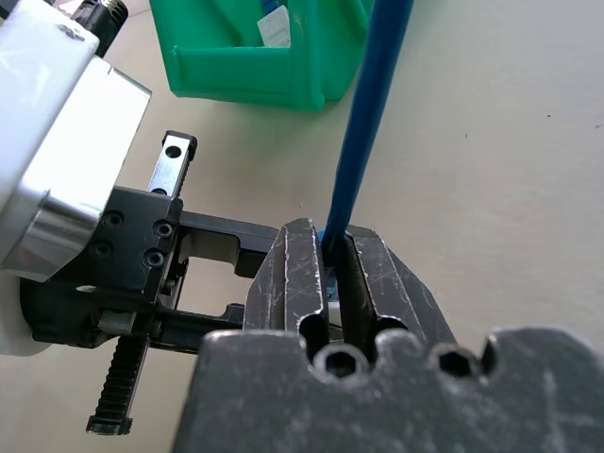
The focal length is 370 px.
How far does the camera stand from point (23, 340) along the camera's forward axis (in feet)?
0.364

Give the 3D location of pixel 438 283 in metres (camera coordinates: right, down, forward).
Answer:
(0.055, 0.022, 0.141)

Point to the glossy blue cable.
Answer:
(363, 142)

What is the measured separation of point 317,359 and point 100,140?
61 mm

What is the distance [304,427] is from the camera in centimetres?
4.3

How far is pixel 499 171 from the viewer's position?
0.481ft

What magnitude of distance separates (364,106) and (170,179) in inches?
3.59

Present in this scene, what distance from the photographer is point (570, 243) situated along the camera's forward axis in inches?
4.91

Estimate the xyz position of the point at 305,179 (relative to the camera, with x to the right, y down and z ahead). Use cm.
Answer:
(0.5, -2.4, 19.4)

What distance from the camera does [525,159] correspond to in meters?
0.143

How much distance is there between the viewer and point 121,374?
11.7cm

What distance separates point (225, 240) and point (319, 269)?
0.232 feet

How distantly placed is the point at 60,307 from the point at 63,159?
0.189 feet

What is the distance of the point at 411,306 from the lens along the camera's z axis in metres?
0.068

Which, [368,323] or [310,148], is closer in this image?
[368,323]

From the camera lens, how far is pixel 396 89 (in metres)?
0.188

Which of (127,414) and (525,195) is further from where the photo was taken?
(525,195)

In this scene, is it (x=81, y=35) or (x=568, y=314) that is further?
(x=568, y=314)
